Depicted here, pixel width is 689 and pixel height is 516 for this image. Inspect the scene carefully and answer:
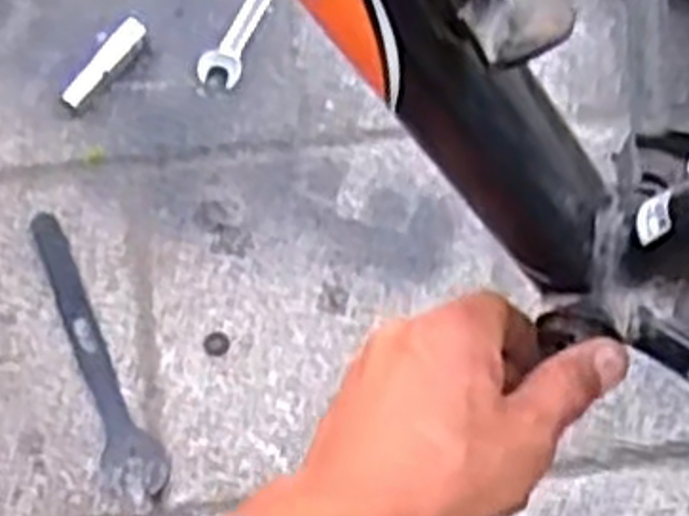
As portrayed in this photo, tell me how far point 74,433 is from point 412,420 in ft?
1.353

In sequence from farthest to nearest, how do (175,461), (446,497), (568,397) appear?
(175,461) > (568,397) > (446,497)

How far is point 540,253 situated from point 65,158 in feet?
1.505

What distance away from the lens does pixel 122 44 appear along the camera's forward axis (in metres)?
0.868

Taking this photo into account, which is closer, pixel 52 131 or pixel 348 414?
pixel 348 414

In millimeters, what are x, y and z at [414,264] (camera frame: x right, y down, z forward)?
(49, 5, 860)

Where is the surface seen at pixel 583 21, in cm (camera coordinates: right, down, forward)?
(17.8, -17.6, 92.6)

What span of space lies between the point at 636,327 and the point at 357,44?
0.657 feet

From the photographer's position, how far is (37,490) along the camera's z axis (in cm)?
79.5

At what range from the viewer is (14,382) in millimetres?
815

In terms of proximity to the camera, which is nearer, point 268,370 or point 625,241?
point 625,241

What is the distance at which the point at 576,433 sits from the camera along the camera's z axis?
0.829 meters

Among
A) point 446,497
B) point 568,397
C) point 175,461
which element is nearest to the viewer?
point 446,497

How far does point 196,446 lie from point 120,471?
0.172ft

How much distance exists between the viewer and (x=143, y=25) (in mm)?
885

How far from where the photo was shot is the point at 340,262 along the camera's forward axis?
858 mm

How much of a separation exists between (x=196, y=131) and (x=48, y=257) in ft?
0.453

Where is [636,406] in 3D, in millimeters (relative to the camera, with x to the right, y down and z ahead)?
(198, 101, 834)

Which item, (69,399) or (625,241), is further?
(69,399)

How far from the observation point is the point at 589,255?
1.697ft

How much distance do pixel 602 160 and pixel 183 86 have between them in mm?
305

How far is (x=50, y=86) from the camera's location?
87.5cm

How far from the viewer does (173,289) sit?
84.4 cm
